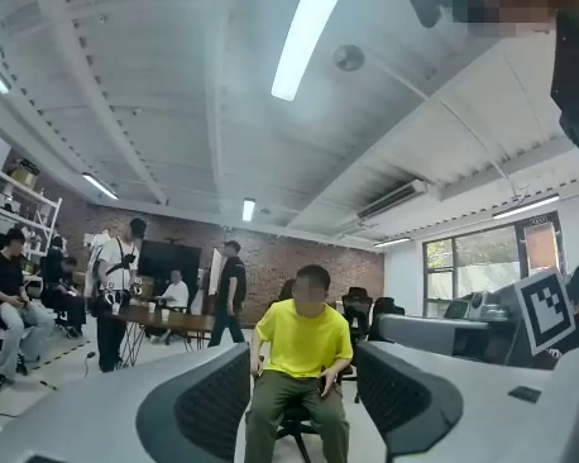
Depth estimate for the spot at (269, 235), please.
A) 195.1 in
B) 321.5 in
A) 195.1 in
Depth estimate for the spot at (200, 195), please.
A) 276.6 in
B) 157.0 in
B) 157.0 in
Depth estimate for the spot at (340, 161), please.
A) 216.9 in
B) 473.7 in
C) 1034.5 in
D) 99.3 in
D) 99.3 in
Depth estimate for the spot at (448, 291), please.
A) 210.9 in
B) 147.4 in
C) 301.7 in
B) 147.4 in
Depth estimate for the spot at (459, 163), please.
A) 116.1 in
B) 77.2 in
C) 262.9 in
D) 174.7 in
B) 77.2 in
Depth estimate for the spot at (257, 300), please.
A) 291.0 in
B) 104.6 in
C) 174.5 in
C) 174.5 in
